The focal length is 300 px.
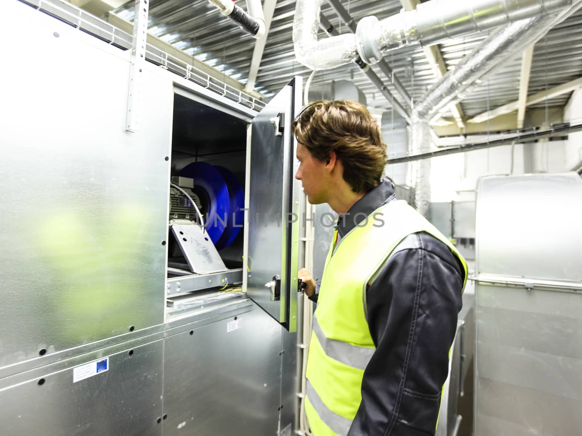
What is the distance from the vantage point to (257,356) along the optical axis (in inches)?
51.6

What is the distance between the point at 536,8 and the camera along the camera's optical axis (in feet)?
3.96

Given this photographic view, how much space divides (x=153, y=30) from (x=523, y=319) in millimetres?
2888

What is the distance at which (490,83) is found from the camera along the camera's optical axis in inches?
125

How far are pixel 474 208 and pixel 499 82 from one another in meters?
1.31

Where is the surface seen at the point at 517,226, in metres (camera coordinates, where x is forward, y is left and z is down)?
(1.75, -1.29, 0.05)

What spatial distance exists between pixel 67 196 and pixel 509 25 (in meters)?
2.14

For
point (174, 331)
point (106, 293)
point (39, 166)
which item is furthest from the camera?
point (174, 331)

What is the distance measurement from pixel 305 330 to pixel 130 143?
45.9 inches

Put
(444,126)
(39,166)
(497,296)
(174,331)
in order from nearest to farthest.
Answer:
(39,166), (174,331), (497,296), (444,126)

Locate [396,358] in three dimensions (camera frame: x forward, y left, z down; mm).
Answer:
(516, -178, 237)

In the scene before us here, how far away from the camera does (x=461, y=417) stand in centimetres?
216

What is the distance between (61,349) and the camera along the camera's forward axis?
2.32 feet

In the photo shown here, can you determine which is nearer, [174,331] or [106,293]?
[106,293]

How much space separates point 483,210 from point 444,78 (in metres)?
1.10

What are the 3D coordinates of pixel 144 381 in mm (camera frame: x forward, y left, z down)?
(889, 429, 480)

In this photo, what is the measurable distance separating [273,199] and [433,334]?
67 centimetres

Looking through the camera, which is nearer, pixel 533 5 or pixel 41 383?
pixel 41 383

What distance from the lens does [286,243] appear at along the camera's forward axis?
0.98m

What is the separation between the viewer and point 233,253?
176 centimetres

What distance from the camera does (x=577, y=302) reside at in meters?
1.60

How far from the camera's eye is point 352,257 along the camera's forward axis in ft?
2.16

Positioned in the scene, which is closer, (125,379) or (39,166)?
(39,166)
